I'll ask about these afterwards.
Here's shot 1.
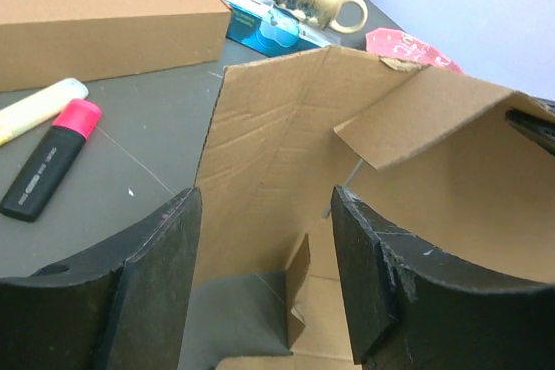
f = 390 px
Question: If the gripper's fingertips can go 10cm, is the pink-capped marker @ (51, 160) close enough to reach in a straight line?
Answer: no

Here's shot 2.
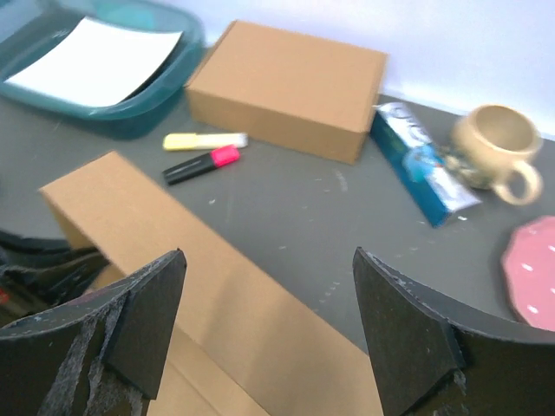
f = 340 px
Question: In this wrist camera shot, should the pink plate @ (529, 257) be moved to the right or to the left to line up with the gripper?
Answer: left

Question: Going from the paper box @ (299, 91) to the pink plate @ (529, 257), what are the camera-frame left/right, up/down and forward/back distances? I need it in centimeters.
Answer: right: 27.7cm, down: 22.6cm and back: 6.8cm

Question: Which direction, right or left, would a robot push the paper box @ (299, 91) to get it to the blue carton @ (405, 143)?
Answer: right

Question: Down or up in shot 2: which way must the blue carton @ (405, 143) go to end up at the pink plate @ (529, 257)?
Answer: down

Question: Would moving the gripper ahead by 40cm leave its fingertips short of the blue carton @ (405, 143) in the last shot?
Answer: no

